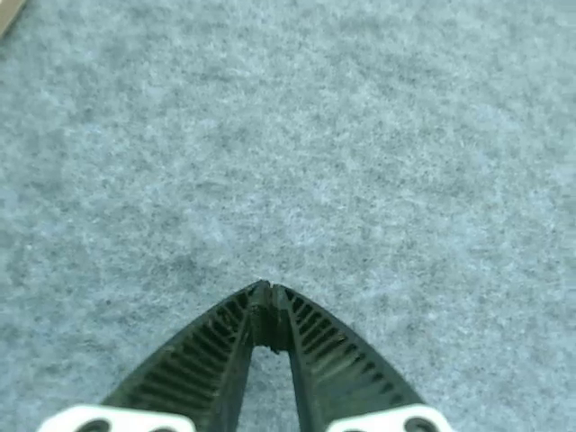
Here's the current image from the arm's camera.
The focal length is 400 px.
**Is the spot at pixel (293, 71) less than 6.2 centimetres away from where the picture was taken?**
No

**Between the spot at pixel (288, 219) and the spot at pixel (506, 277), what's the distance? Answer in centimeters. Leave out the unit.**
8.4

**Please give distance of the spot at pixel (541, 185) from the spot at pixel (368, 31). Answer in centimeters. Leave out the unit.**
9.2

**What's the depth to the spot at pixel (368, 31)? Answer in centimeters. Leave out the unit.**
15.9

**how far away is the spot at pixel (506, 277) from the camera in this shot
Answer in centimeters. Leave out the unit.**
15.2

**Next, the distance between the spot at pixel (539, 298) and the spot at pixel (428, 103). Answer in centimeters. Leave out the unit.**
8.5

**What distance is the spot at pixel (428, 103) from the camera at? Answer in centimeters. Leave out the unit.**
15.9

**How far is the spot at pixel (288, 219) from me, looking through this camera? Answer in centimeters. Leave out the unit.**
13.9

